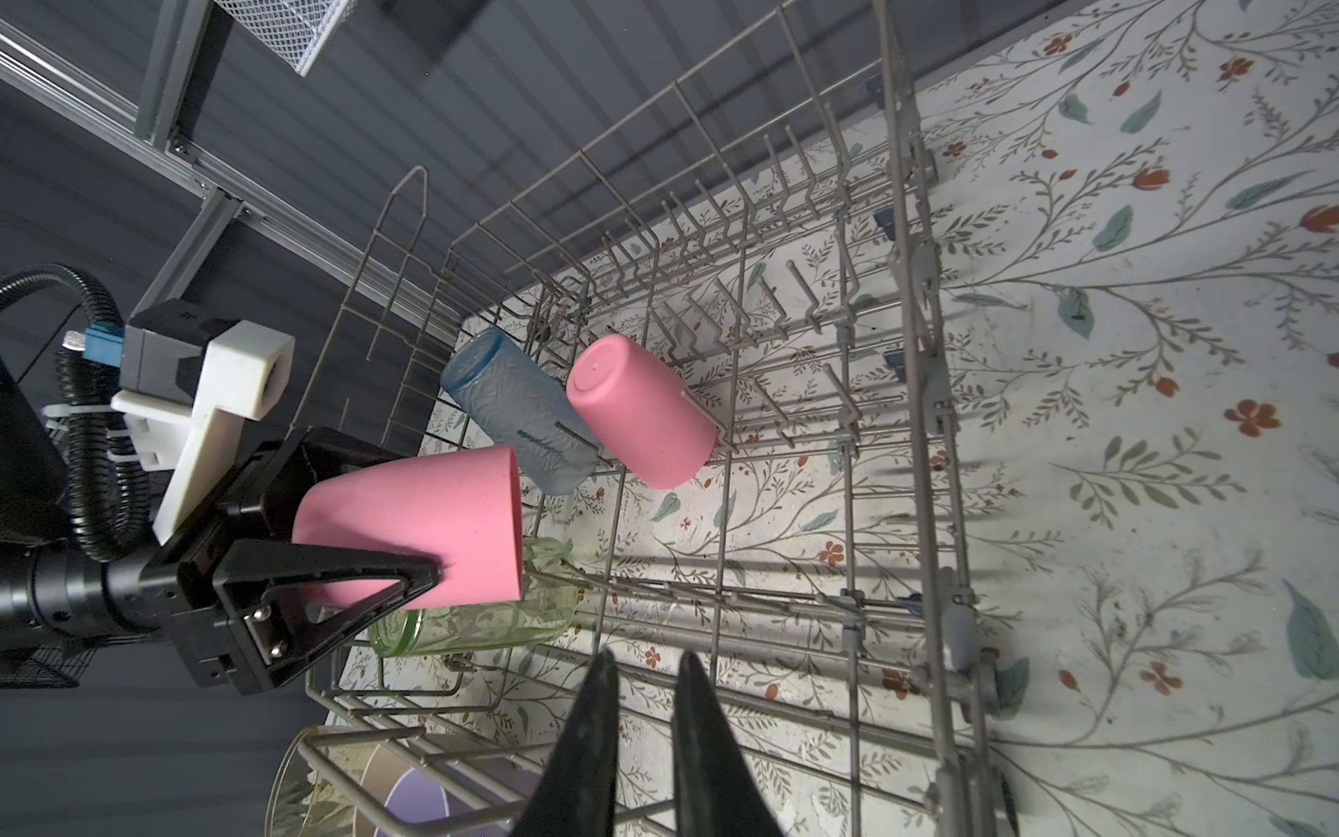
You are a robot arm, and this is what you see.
What's the depth to the pink cup near (625, 390)? Roughly is fine. Spell it out.
Thirty-one centimetres.
Let me know the length of the pink cup near (625, 390). Roughly is fine. Spell it out.
Twelve centimetres.
Would a ruler show the pink cup near (625, 390) as wider than 4 centimetres?
Yes.
